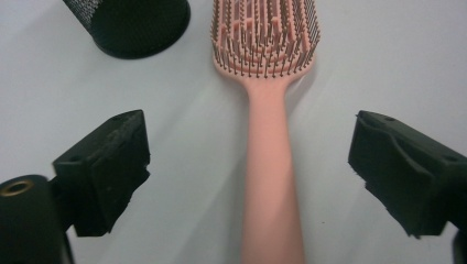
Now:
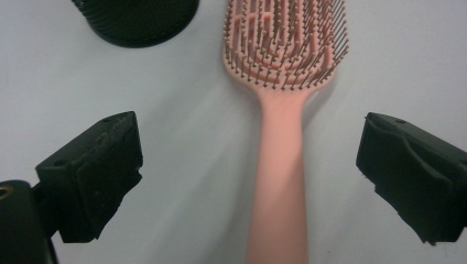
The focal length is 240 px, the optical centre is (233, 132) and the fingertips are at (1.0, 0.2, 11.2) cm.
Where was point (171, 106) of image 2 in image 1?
[169, 106]
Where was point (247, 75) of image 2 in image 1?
[233, 69]
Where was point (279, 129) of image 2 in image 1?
[263, 113]
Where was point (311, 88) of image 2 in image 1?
[291, 75]
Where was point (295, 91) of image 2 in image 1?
[277, 78]
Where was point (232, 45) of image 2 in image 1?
[220, 47]
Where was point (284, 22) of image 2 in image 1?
[265, 25]
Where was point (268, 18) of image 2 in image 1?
[250, 23]
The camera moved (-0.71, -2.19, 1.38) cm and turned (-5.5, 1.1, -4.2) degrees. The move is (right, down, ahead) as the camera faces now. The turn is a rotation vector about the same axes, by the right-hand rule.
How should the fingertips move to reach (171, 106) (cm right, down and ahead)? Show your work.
Same point in image 1: (169, 106)
Lens distortion: small
With the camera's turn undone = (169, 106) rotated by (5.5, -1.1, 4.2) degrees = (166, 77)
Disparity in y = 77 - 106 = -29 px
Pixels from centre = 77 - 132 = -55 px
Depth = (focal length * move down - pixels from centre * move ahead) / disparity = (240 * (-2.19) - (-55) * 1.38) / (-29) = (-525.6 - (-75.9)) / (-29) = -449.7 / (-29) = 15.5 cm
Right of the camera = (x - centre x) * depth / focal length = (171 - 233) * 15.5 / 240 = -4.0 cm
Down from the camera = (y - centre y) * depth / focal length = (106 - 132) * 15.5 / 240 = -1.7 cm
Offset = (right, down, depth) - fingertips = (-4.0, -1.7, 15.5) - (1.0, 0.2, 11.2) = (-5.0, -1.9, 4.3) cm
Between the fingers? no
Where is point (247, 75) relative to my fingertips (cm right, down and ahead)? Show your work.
Same point in image 1: (233, 69)
Lens distortion: small
With the camera's turn undone = (233, 69) rotated by (5.5, -1.1, 4.2) degrees = (234, 44)
Disparity in y = 44 - 75 = -31 px
Pixels from centre = 44 - 132 = -88 px
Depth = (focal length * move down - pixels from centre * move ahead) / disparity = (240 * (-2.19) - (-88) * 1.38) / (-31) = (-525.6 - (-121.44)) / (-31) = -404.16 / (-31) = 13.0 cm
Right of the camera = (x - centre x) * depth / focal length = (247 - 233) * 13.0 / 240 = 0.8 cm
Down from the camera = (y - centre y) * depth / focal length = (75 - 132) * 13.0 / 240 = -3.1 cm
Offset = (right, down, depth) - fingertips = (0.8, -3.1, 13.0) - (1.0, 0.2, 11.2) = (-0.2, -3.3, 1.8) cm
Between the fingers? no
